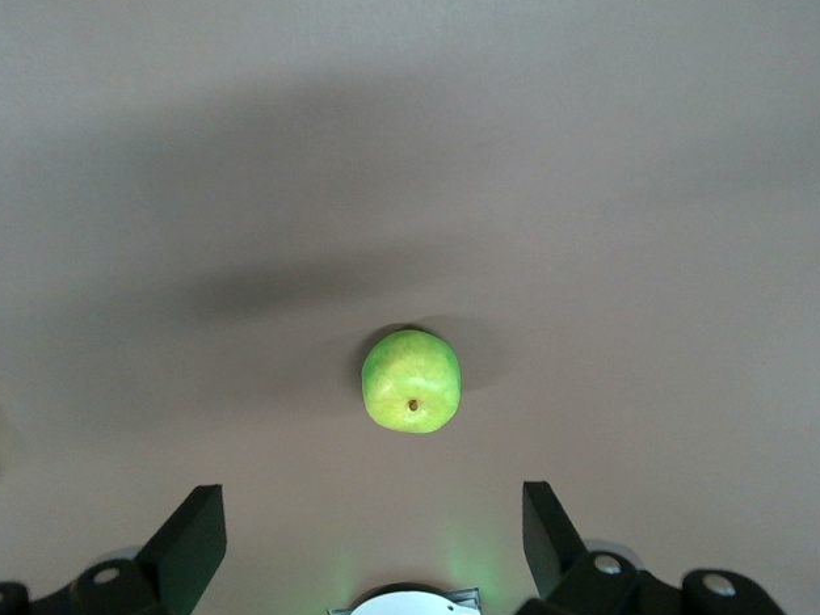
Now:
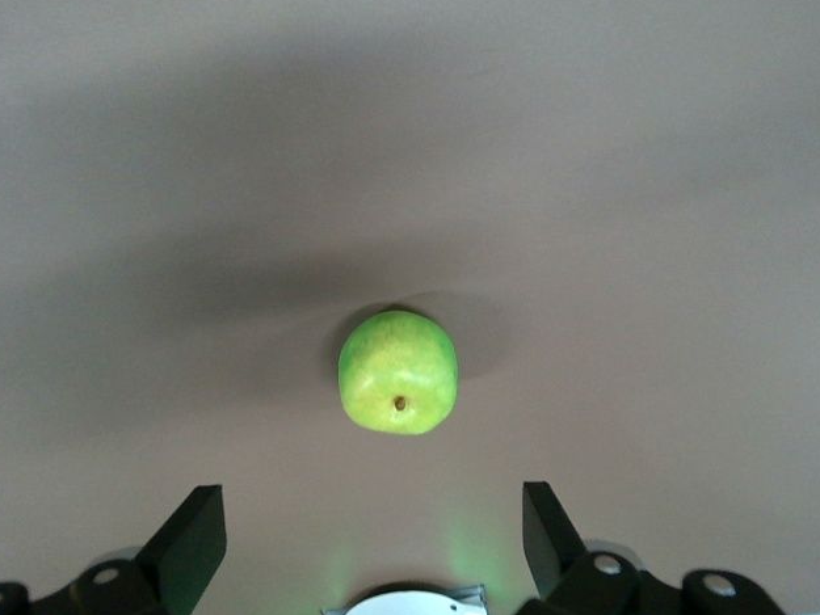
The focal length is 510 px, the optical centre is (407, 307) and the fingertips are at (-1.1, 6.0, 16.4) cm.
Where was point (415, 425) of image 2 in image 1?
[425, 424]
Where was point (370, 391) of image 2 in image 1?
[390, 393]
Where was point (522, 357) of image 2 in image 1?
[516, 371]
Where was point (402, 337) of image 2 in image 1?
[416, 350]
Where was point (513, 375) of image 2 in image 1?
[508, 387]
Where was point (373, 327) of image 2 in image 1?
[392, 342]
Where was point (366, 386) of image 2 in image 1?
[387, 389]
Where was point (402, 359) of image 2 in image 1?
[417, 368]
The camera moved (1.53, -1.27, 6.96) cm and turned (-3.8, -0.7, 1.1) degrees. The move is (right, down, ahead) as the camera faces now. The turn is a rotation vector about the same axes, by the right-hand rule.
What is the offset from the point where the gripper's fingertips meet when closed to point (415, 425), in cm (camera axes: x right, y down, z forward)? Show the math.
In image 1: (425, 424)
Lens distortion: small
With the camera's turn undone = (425, 424) rotated by (3.8, 0.7, -1.1) degrees = (433, 389)
Disparity in y = 389 - 425 = -36 px
Pixels from centre = 389 - 307 = 82 px
Depth = (focal length · move down - pixels from centre · move ahead) / disparity = (510 · (-1.27) - 82 · 6.96) / (-36) = (-647.7 - 570.72) / (-36) = -1218.42 / (-36) = 33.8 cm
Right of the camera = (x - centre x) · depth / focal length = (415 - 407) · 33.8 / 510 = 0.5 cm
Down from the camera = (y - centre y) · depth / focal length = (425 - 307) · 33.8 / 510 = 7.8 cm
Offset = (right, down, depth) - fingertips = (0.5, 7.8, 33.8) - (-1.1, 6.0, 16.4) = (1.6, 1.8, 17.4) cm
Is that point where the fingertips would close? no
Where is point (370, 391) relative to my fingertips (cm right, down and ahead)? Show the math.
In image 1: (390, 393)
Lens distortion: small
With the camera's turn undone = (390, 393) rotated by (3.8, 0.7, -1.1) degrees = (398, 359)
Disparity in y = 359 - 391 = -32 px
Pixels from centre = 359 - 307 = 52 px
Depth = (focal length · move down - pixels from centre · move ahead) / disparity = (510 · (-1.27) - 52 · 6.96) / (-32) = (-647.7 - 361.92) / (-32) = -1009.62 / (-32) = 31.6 cm
Right of the camera = (x - centre x) · depth / focal length = (370 - 407) · 31.6 / 510 = -2.3 cm
Down from the camera = (y - centre y) · depth / focal length = (391 - 307) · 31.6 / 510 = 5.2 cm
Offset = (right, down, depth) - fingertips = (-2.3, 5.2, 31.6) - (-1.1, 6.0, 16.4) = (-1.2, -0.8, 15.2) cm
Is that point where the fingertips would close? no
